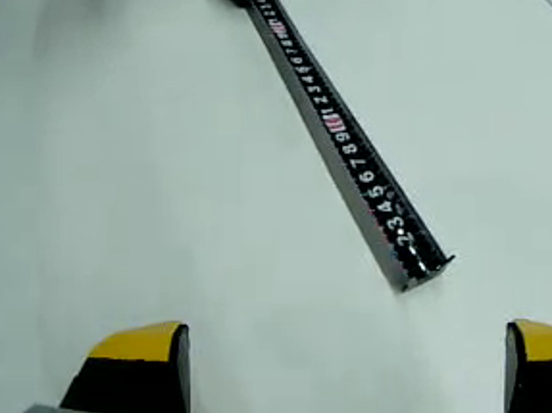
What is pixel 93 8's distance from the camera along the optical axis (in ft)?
1.09

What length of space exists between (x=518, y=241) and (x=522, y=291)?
2.8 cm

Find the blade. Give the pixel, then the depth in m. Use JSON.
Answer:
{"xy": [345, 145], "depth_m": 0.217}

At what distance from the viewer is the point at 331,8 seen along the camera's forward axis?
0.946 feet

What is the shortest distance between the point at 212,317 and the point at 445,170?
0.486 ft

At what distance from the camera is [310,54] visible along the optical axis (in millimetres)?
255

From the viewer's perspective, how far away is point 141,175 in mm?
236

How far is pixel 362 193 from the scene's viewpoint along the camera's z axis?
0.660ft

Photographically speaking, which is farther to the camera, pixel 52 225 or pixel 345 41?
pixel 345 41

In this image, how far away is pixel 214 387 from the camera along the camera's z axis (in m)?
0.18

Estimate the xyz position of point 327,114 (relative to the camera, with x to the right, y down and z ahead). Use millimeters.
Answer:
(30, -53, 229)

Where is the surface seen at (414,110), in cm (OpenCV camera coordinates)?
(8.5, -5.9, 23.4)

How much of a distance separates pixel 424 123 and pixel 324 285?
0.12 metres

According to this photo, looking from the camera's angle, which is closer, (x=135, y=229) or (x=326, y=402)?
(x=326, y=402)

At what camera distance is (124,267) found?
21.0 cm

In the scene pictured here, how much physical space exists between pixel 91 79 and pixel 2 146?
0.09 meters

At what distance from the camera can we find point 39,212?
9.14 inches

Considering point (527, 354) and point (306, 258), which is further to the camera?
point (306, 258)
